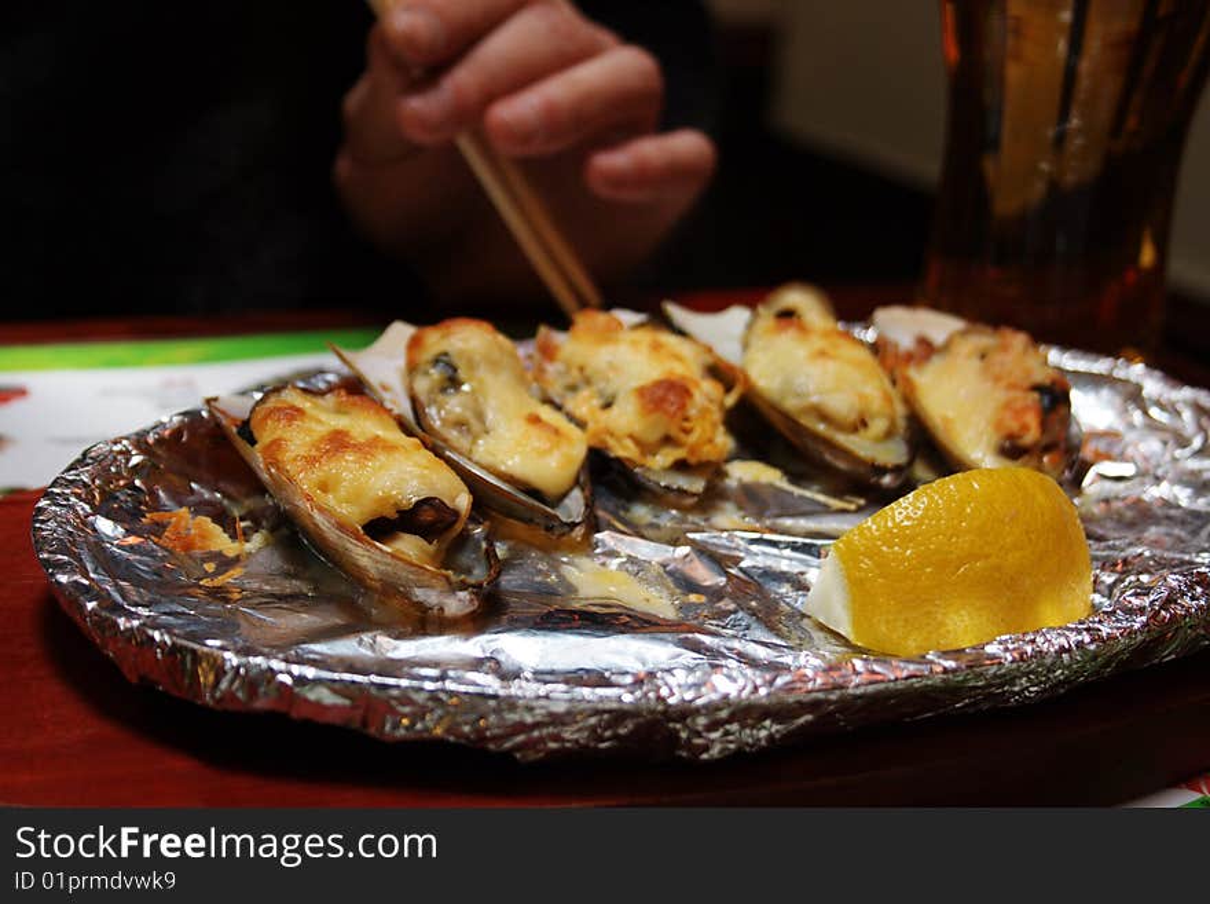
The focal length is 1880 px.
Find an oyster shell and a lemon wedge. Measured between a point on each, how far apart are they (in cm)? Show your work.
Oyster shell: pixel (363, 496), depth ≈ 43.7 cm
Lemon wedge: pixel (957, 564), depth ≈ 42.7 cm
Offset across the image ≈ 13.7 cm
Depth offset = 43.7 − 42.7 = 1.0 cm
Distance = √(offset across the image² + depth offset²) = √(13.7² + 1.0²) = 13.7 cm
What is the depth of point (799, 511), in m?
0.514
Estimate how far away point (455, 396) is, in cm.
50.1
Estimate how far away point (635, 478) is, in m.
0.501
